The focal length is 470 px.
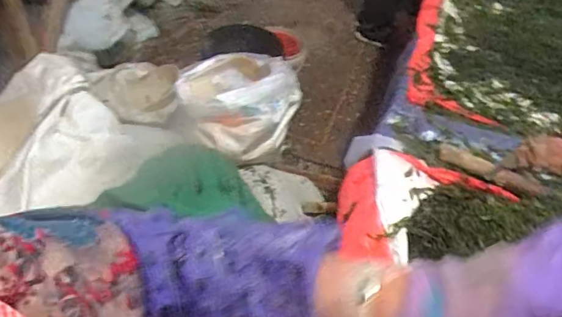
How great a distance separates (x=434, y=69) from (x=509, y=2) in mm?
462

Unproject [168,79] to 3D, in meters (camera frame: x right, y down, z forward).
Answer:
(-0.394, -0.276, 1.625)

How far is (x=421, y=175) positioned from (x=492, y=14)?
0.677 m

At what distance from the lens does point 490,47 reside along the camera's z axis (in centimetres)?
114.4

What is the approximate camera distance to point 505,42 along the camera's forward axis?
1.159 metres

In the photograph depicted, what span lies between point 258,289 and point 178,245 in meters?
0.068

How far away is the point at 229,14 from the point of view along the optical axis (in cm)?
241.0

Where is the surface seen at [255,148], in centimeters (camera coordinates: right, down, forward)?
(-6.9, -2.7, 126.8)

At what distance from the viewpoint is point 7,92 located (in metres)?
1.065

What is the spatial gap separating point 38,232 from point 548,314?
290mm

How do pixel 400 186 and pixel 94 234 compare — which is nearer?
pixel 94 234

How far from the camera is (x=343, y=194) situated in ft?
2.736

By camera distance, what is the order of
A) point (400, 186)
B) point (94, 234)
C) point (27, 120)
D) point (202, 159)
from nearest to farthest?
point (94, 234), point (400, 186), point (27, 120), point (202, 159)

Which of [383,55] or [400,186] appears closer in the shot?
[400,186]

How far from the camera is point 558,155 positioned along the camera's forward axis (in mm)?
829

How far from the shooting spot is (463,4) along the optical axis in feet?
4.145

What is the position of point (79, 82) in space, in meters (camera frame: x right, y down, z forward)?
(-0.469, -0.177, 1.080)

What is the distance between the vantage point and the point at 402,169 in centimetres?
81.7

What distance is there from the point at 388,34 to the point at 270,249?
2.187 m

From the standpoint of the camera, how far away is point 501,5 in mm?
1278

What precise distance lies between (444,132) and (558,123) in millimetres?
310

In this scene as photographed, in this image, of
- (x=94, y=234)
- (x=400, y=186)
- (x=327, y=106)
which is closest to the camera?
(x=94, y=234)

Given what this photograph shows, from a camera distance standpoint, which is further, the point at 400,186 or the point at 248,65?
the point at 248,65
